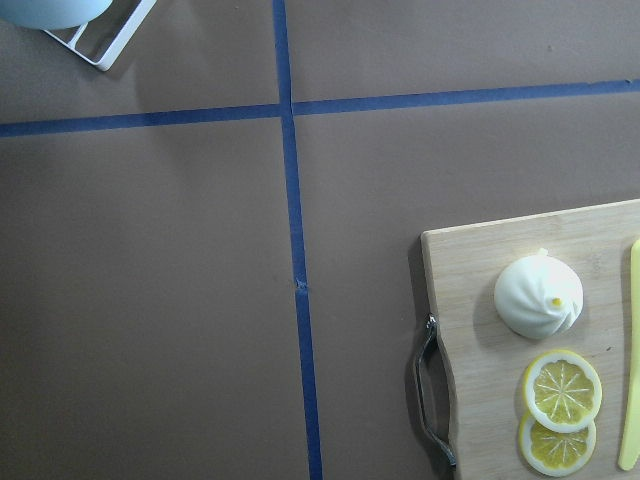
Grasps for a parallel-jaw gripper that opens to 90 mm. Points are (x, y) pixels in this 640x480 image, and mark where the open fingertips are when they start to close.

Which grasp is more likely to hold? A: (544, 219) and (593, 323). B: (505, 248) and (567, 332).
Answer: B

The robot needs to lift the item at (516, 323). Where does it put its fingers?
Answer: [[517, 348], [546, 242]]

